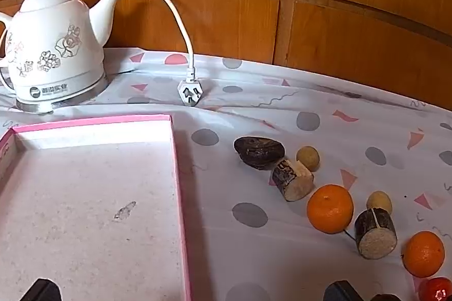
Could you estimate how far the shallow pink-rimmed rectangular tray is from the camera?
0.259 meters
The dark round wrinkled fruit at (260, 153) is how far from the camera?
0.289 meters
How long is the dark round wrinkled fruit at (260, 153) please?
0.047 meters
